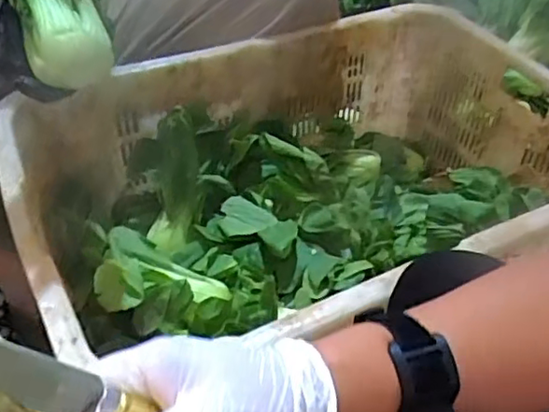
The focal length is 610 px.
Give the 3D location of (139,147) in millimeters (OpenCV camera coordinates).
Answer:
(-179, -80, 832)

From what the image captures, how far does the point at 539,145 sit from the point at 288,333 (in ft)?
1.73

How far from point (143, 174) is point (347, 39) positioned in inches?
13.81

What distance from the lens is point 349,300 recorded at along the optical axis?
0.52m

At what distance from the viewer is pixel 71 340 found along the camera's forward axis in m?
0.48

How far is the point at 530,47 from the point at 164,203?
0.76m

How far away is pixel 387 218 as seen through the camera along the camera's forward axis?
94.4 cm

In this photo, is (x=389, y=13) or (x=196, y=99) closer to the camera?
(x=196, y=99)

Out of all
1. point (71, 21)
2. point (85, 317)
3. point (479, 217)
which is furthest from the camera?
point (479, 217)

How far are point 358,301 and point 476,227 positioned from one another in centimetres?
30.7

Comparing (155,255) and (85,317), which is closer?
(85,317)

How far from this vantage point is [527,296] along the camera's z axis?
36.7cm

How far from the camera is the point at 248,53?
2.661 feet

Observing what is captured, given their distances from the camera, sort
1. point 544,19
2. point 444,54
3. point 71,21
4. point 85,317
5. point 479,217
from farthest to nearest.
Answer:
point 544,19
point 444,54
point 479,217
point 85,317
point 71,21

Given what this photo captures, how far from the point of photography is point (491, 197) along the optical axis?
0.81m

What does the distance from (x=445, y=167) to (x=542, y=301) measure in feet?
2.27

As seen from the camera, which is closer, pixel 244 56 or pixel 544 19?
pixel 244 56

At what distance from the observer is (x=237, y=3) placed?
2.803ft

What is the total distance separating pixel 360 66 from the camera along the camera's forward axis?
3.070 ft

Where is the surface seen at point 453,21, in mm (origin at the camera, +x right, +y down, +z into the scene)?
(275, -284, 908)

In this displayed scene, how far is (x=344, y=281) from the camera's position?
69.3 cm

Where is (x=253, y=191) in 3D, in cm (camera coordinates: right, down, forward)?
(-2.7, -2.2, 84.8)

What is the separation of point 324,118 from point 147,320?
1.672 feet
